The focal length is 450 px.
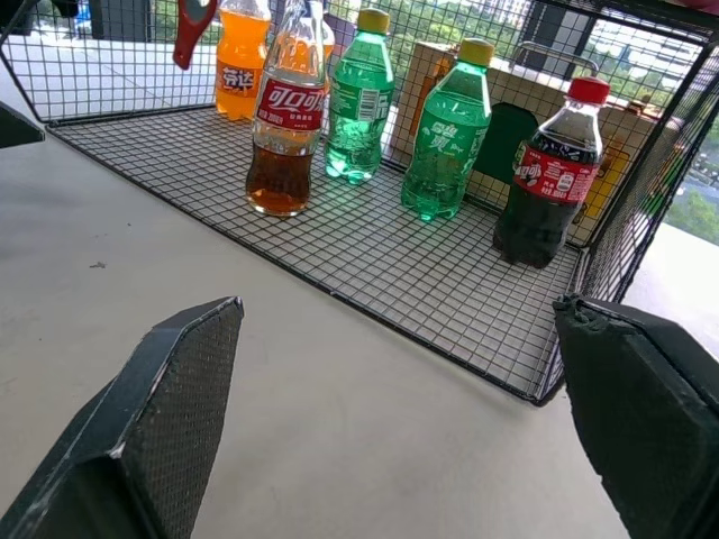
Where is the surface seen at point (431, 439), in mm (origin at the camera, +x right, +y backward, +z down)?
(38, -215, 83)

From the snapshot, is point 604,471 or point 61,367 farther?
point 61,367

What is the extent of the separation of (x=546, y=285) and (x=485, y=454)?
19.1 centimetres

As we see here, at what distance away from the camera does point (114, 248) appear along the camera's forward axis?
0.950 ft

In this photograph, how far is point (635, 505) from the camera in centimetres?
7.1

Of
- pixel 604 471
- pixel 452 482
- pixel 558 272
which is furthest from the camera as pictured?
pixel 558 272

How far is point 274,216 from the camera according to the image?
0.37 metres

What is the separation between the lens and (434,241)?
0.39 metres

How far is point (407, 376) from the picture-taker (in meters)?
0.25

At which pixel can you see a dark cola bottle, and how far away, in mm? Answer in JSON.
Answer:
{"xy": [547, 181], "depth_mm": 356}

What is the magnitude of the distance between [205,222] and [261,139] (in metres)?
0.08

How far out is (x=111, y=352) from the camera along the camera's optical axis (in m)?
0.22

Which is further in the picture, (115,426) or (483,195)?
(483,195)

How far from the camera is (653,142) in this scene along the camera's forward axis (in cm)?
38.5

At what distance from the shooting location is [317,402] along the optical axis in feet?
0.72

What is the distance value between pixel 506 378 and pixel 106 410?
239 mm

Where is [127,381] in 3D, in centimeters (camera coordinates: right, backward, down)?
(-3.4, -6.6, 1.7)

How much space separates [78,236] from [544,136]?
1.154ft
